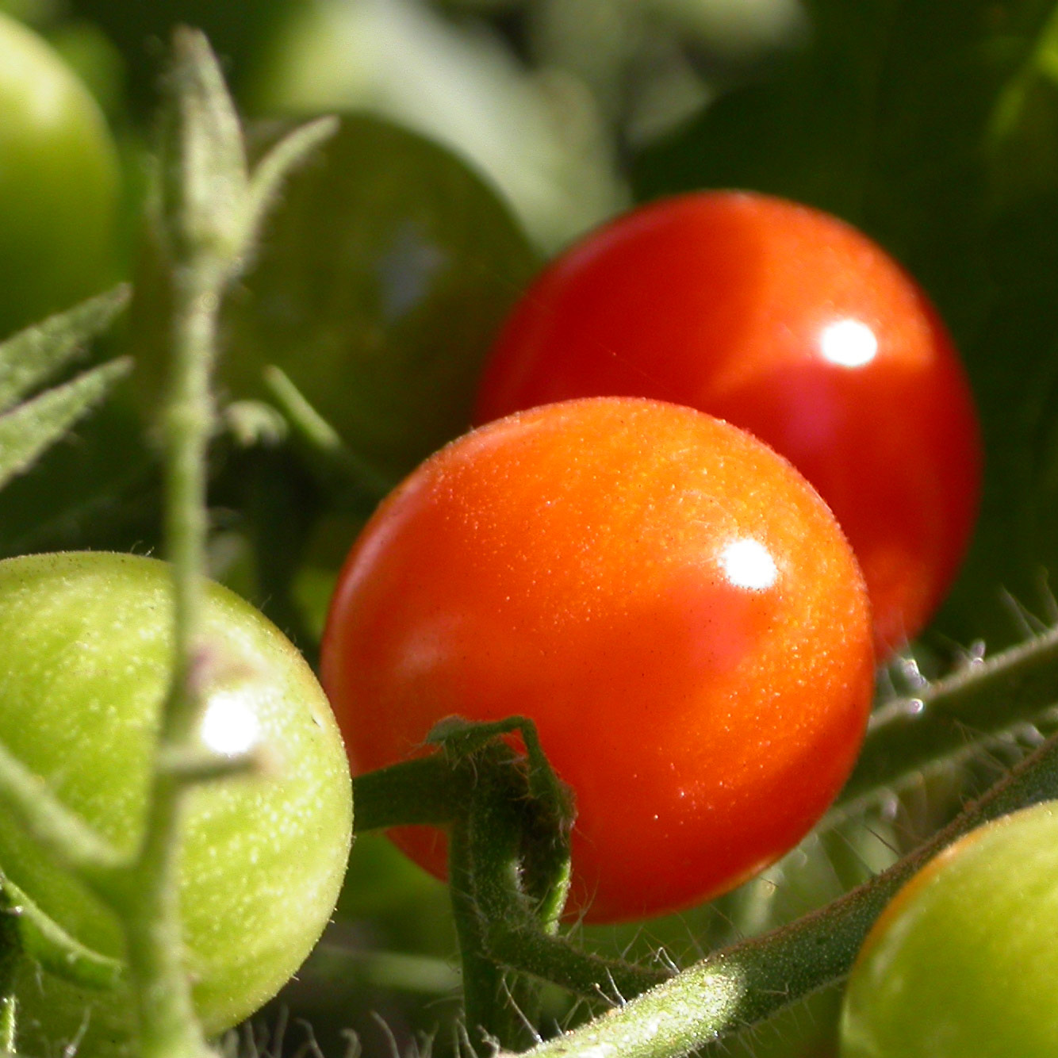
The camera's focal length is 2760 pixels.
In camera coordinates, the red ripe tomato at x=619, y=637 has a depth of 12.7 cm.
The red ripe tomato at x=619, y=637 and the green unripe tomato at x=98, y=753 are 2.5 cm apart.
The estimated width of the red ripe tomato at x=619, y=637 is 2.5 cm.
